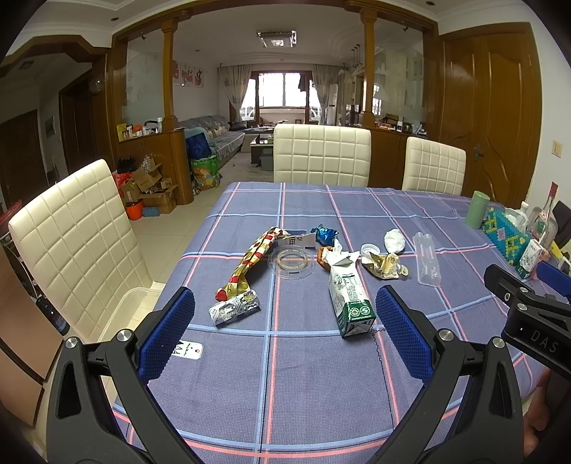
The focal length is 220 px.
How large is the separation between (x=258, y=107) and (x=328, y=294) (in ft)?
19.113

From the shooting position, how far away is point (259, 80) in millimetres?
4840

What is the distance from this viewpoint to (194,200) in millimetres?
2471

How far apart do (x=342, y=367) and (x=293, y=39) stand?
4.737 m

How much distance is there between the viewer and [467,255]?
1.352 ft

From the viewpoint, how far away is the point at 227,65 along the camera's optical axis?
4.600 m

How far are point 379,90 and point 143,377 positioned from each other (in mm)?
2803

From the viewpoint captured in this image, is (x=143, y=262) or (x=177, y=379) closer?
(x=177, y=379)

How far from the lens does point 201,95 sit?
409.2 cm

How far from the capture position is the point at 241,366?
0.766 ft

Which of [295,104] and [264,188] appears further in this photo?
[295,104]

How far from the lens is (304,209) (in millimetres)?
595

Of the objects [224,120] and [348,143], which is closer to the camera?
[348,143]

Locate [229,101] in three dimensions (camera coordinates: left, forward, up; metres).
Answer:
(1.490, 5.141, 3.458)

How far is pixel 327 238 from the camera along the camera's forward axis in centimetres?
42.9

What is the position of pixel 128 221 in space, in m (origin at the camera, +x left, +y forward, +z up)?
(0.513, 0.593, 0.027)

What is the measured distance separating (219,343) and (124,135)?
2797 mm

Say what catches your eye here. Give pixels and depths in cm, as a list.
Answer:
- crumpled foil blister pack (234, 310): 28.8 cm
- long red-gold wrapper (249, 260): 35.2 cm
